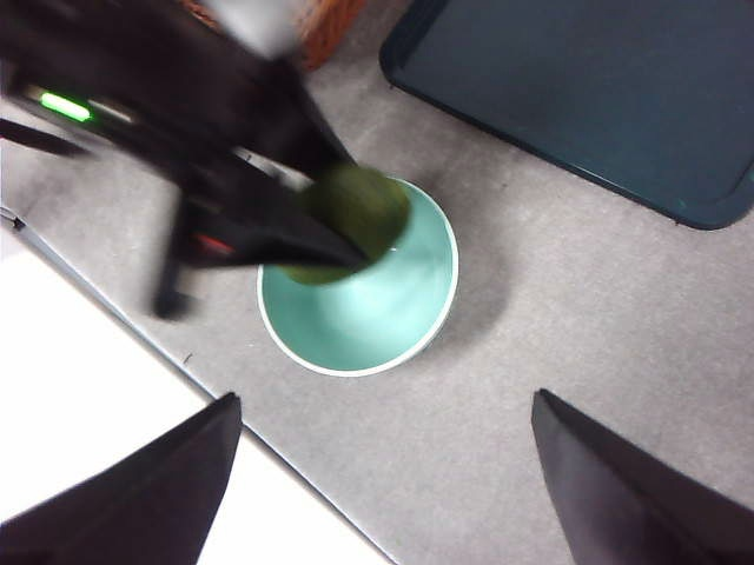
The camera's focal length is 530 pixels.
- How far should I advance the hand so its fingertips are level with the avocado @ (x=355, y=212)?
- About 12.1 centimeters.
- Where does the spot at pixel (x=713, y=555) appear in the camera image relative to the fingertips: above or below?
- Below.
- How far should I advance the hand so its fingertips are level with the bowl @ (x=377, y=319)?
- About 20.5 centimeters.
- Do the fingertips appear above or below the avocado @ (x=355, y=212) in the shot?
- Below.
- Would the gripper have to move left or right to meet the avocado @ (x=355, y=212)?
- Left.
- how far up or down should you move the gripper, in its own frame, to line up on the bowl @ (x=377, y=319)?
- 7.5 centimeters down.
